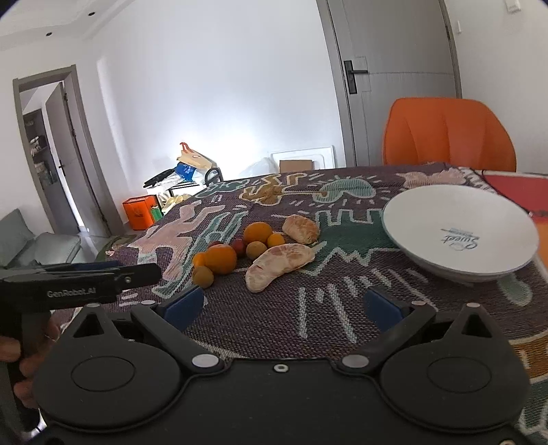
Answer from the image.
Tell me if the spot at (358, 176) is farther away than the spot at (185, 103). nope
Tell me if the spot at (345, 107) is farther away than the spot at (172, 109). nope
Tell me if the spot at (222, 109) is farther away than the spot at (247, 53). yep
depth of the spot at (339, 213) about 0.39 m
Find the distance between the spot at (172, 109) and the spot at (185, 103). about 0.15 m
